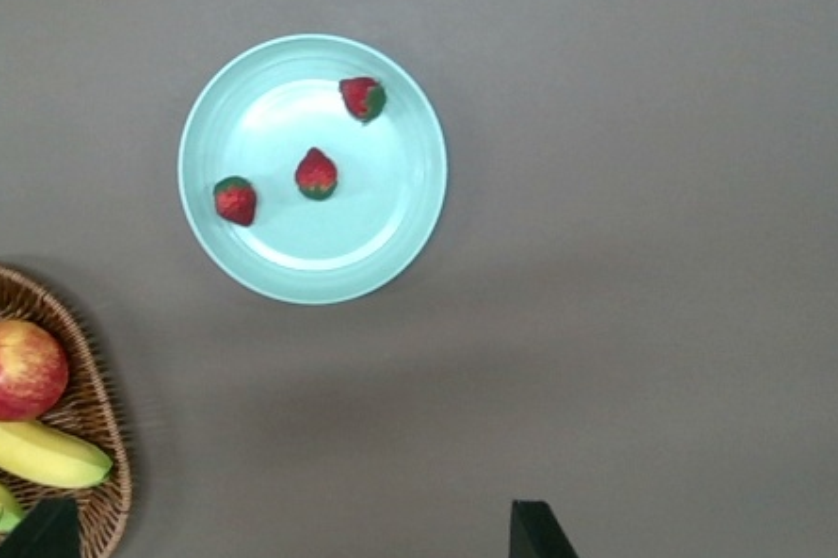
<question>What would you say the width of the plate seen at (x=272, y=104) is?
A: 0.349 metres
B: 0.196 metres</question>
<answer>B: 0.196 metres</answer>
<question>Using depth, how far is the strawberry seen at (x=313, y=174) from the plate seen at (x=272, y=104)?
A: 0.097 metres
B: 0.046 metres
C: 0.067 metres
D: 0.032 metres</question>
<answer>C: 0.067 metres</answer>
